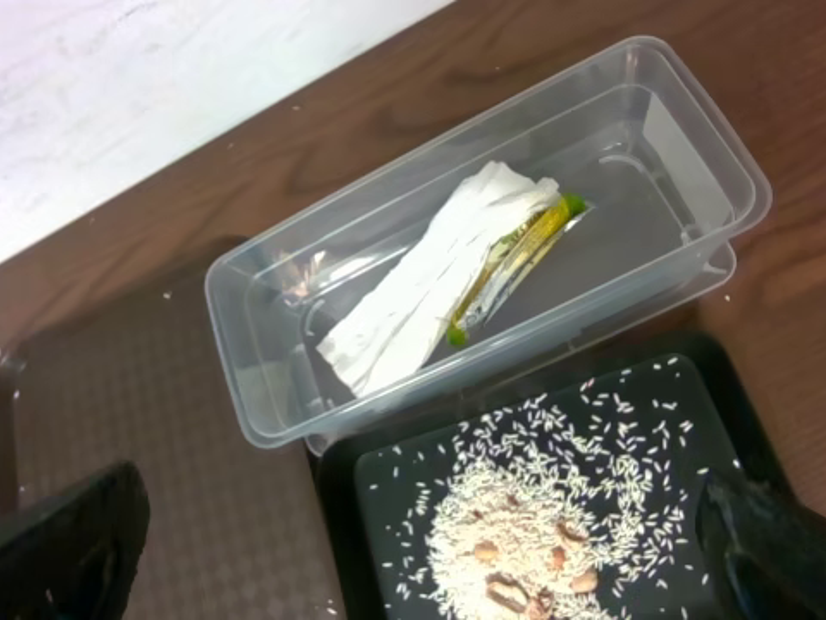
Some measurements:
How far forward, along the gripper's axis, is the black tray at column 697, row 381 from the tips of the jaws?
A) 0.505 m B) 0.234 m

B

teleop check: sideways distance from claw to the white napkin at column 376, row 347?
A) right 0.030 m B) left 0.030 m

B

Gripper needs to go left or right to reach the black tray at column 697, row 381?
A) left B) right

B

